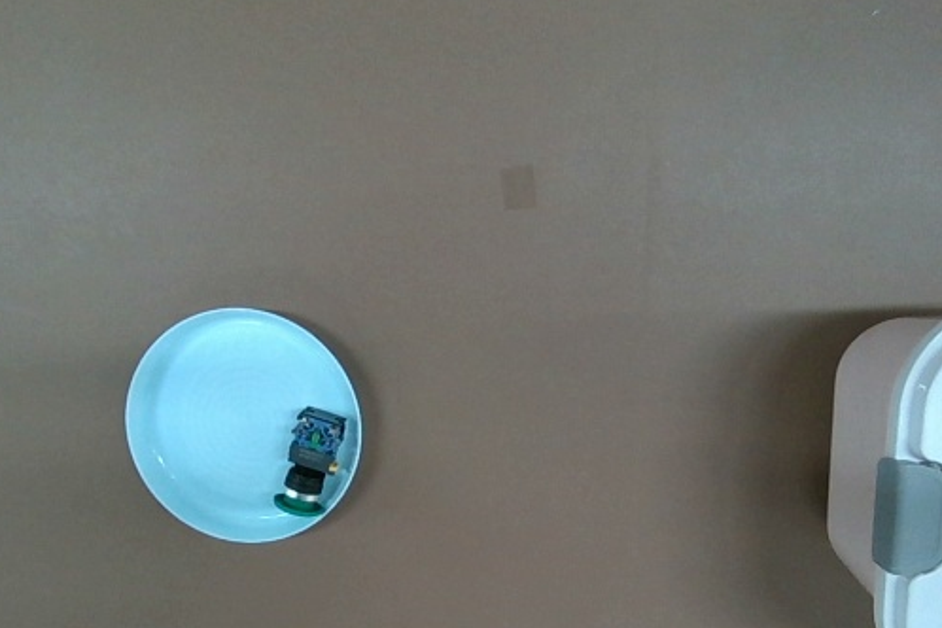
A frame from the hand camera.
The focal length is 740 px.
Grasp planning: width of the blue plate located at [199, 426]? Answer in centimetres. roughly 18.6 cm
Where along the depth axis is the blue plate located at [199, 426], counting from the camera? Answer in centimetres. roughly 58.1 cm
